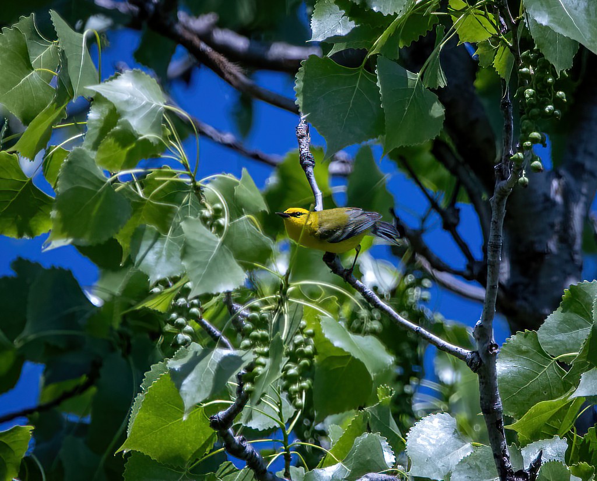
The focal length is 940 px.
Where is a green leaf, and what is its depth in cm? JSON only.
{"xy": [339, 102], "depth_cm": 81.4}
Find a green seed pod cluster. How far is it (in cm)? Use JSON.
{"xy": [536, 103], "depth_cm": 73.3}
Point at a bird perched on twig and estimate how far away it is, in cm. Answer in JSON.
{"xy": [336, 229], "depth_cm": 99.1}
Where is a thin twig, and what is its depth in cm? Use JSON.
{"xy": [395, 315], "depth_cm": 81.4}
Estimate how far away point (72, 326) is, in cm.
115.6
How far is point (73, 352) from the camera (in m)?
1.161
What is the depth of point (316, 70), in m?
0.819
